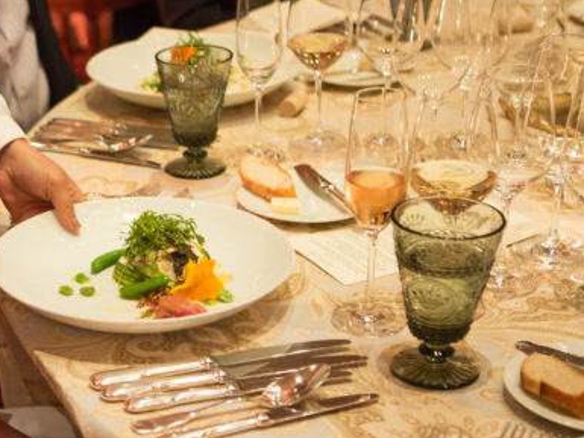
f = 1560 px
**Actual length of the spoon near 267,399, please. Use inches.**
6.7 in

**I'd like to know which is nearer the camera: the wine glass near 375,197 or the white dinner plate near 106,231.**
The wine glass

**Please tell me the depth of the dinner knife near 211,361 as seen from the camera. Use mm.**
1329 mm

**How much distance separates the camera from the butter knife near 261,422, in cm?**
125.0 cm

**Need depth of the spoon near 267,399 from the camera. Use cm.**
126.9 cm

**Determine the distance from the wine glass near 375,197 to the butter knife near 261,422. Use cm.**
24.3 cm

